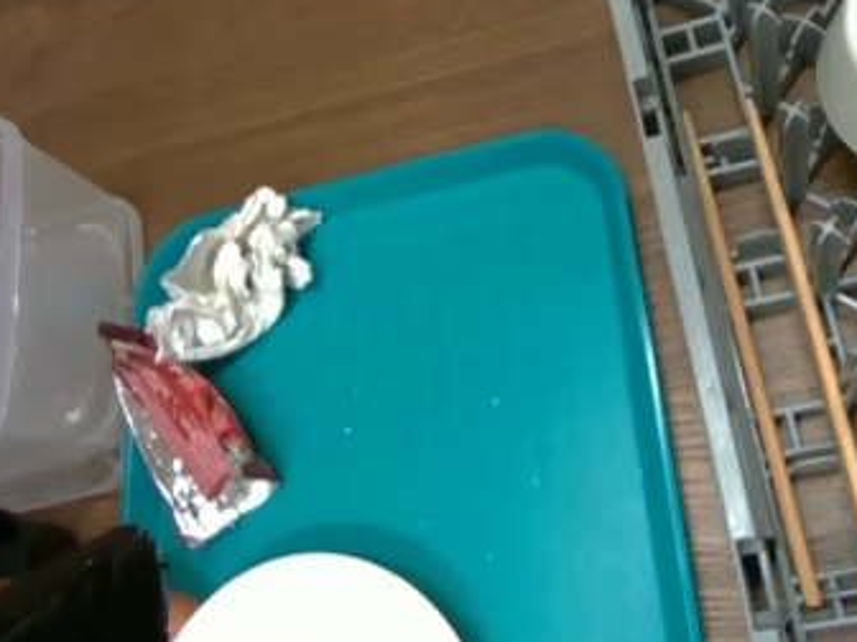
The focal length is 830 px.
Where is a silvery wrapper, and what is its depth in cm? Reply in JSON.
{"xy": [241, 271], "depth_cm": 46.3}
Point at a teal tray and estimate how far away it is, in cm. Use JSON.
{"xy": [445, 388], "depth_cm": 43.9}
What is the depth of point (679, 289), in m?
0.315
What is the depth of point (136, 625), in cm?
8.9
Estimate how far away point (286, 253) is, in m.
0.473
